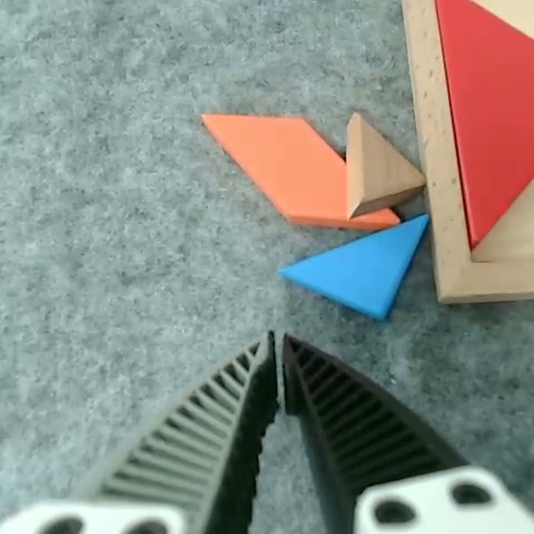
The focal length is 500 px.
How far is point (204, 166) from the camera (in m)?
0.171
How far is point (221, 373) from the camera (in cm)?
10.8
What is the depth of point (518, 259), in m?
0.150
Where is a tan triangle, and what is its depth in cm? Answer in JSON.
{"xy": [374, 171], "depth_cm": 14.8}
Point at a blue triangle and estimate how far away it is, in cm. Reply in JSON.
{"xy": [357, 268], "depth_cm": 14.8}
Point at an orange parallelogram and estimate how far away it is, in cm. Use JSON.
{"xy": [290, 169], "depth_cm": 15.9}
